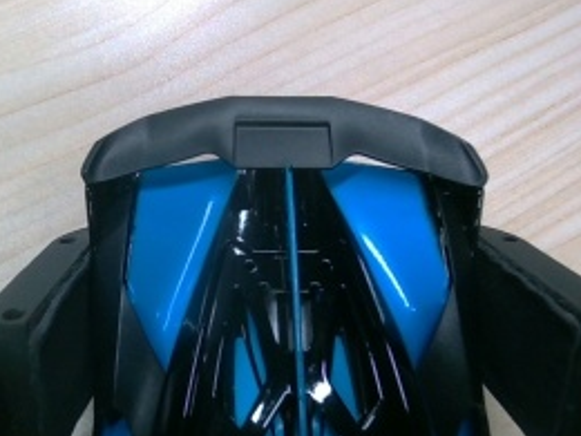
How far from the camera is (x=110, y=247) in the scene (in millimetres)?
74

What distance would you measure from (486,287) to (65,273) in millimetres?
67

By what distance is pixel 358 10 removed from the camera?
14.6 cm

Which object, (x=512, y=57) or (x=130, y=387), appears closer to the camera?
(x=130, y=387)

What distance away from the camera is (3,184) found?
0.110 meters

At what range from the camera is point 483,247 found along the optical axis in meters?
0.084

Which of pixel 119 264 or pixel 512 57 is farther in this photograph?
pixel 512 57

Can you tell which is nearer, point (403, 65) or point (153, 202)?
point (153, 202)

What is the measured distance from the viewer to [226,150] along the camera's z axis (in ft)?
0.243

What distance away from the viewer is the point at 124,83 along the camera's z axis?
125mm

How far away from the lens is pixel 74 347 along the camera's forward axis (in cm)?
7.0

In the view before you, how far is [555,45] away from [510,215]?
2.36 inches

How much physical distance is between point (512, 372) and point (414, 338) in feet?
0.054

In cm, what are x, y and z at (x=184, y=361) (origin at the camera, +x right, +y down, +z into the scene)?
(-1.6, 2.1, 7.1)

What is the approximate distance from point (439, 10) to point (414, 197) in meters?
0.096

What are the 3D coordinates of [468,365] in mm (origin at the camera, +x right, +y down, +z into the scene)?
(26, 22, 75)

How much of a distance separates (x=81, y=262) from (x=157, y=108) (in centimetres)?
5.9

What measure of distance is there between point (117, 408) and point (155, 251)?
2.4cm

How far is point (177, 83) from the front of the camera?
128mm

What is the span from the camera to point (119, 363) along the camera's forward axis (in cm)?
7.0

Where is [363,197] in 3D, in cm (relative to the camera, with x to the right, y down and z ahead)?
(1.1, -0.3, 7.7)
